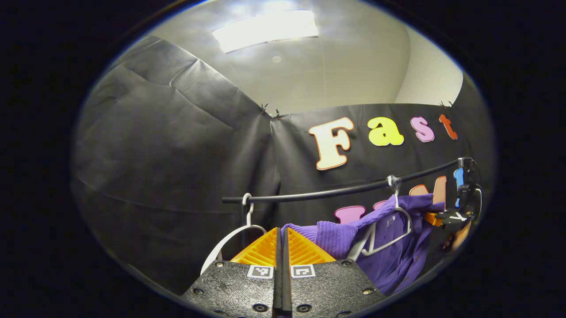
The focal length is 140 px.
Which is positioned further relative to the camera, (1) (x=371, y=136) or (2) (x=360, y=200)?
(1) (x=371, y=136)

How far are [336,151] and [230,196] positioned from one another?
0.553m

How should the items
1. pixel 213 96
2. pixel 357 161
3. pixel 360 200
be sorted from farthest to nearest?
1. pixel 357 161
2. pixel 360 200
3. pixel 213 96

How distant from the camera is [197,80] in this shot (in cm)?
38.8

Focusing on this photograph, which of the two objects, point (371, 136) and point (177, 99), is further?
point (371, 136)

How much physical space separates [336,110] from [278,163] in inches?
21.49

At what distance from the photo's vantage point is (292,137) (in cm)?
83.2

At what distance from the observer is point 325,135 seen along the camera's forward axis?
74.7cm

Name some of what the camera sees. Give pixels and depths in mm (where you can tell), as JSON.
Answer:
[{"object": "empty white hanger", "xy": [227, 245]}, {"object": "ceiling light", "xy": [265, 31]}, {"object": "purple ribbed garment", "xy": [393, 256]}, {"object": "black rail", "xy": [336, 192], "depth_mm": 270}]

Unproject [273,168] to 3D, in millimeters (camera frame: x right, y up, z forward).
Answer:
(-41, -44, 726)

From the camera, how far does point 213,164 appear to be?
0.413m

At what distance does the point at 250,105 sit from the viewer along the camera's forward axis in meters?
0.710

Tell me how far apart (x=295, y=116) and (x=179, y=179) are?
810mm

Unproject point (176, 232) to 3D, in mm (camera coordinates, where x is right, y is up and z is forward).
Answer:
(-255, -195, 227)

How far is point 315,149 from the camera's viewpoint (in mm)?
745

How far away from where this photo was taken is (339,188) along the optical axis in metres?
0.605

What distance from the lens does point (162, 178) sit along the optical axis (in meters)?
0.243

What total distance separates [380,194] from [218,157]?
0.691 meters
